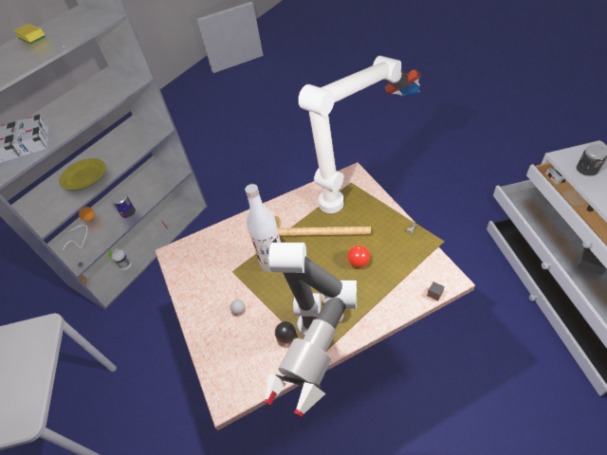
**Less than 70 in from the camera: is that where the block at (435, 291) is?
(a) Yes
(b) No**
a

**So which is further, the bottle at (261, 227) or the hammer at (321, 230)?
(a) the hammer
(b) the bottle**
a

**Tell me the distance between the camera and the ball at (285, 332).
(a) 41 in
(b) 58 in**
a

**From the camera's point of view, which is nearer: the surface at (322, 103) or the surface at (14, 228)?
(a) the surface at (14, 228)
(b) the surface at (322, 103)**
b

**Report the point-to-point distance between the hammer at (321, 230) and the surface at (322, 103).
(a) 11 in
(b) 16 in**
b

**What is the true 3D distance from the bottle at (261, 227) to the ball at (285, 332)?
(a) 5 in
(b) 11 in**
b

